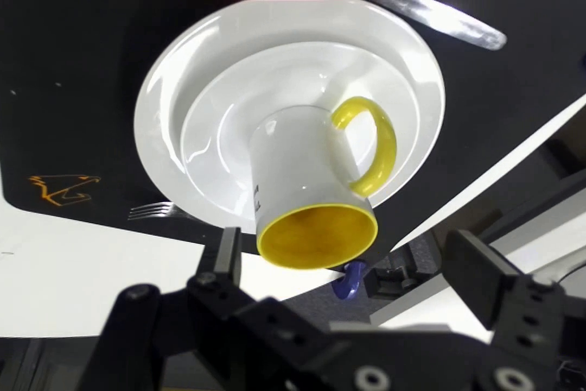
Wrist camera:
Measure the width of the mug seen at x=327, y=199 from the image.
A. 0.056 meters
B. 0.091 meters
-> B. 0.091 meters
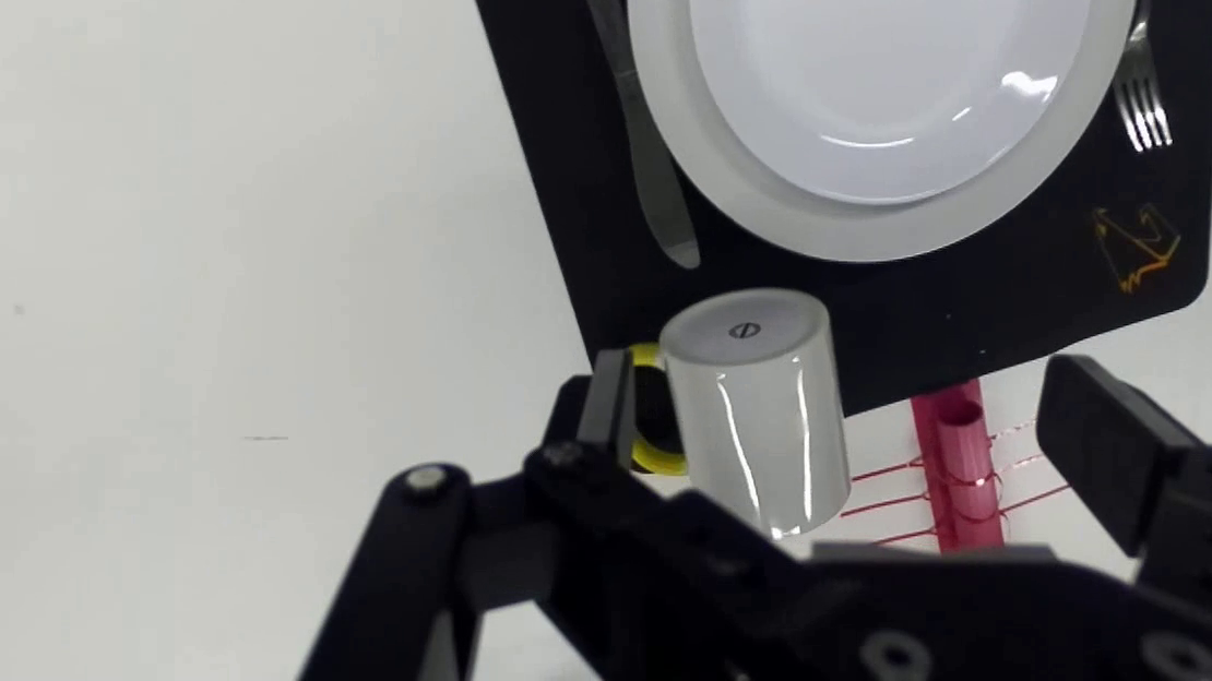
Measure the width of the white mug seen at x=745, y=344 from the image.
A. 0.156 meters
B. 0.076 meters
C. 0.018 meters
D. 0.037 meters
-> B. 0.076 meters
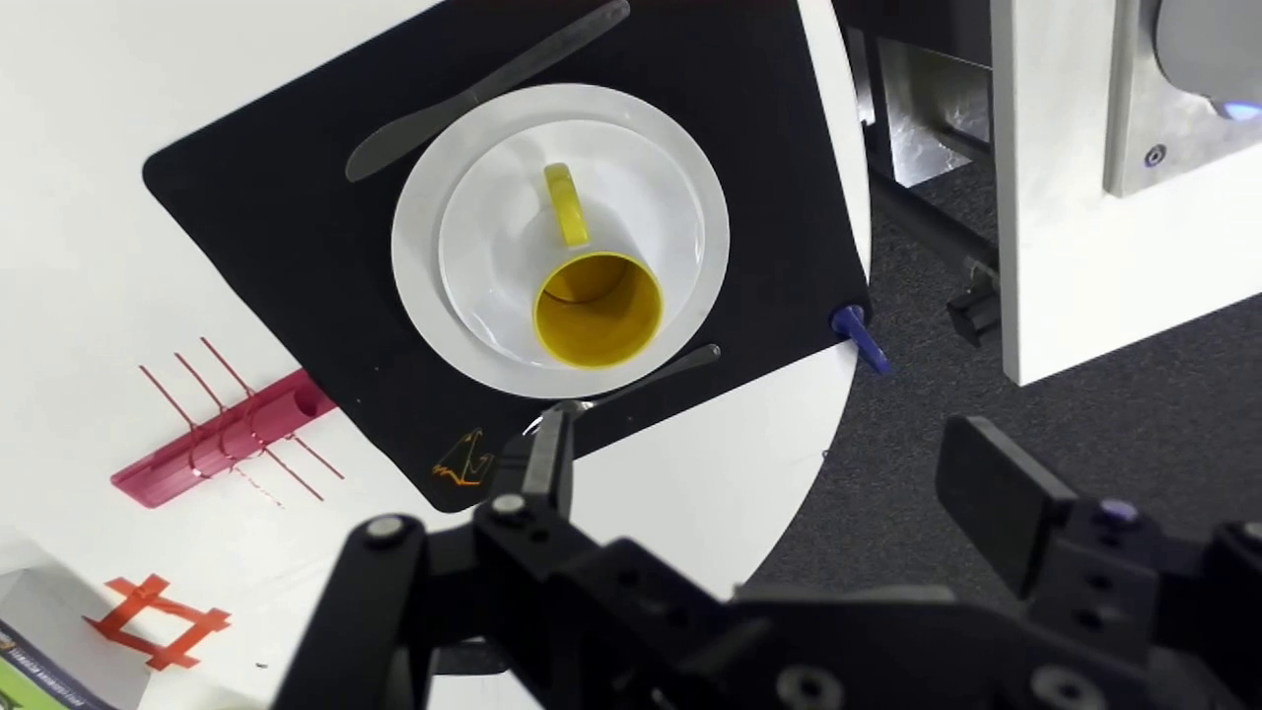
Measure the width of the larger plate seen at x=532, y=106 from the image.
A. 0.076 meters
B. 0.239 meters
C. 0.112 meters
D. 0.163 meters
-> B. 0.239 meters
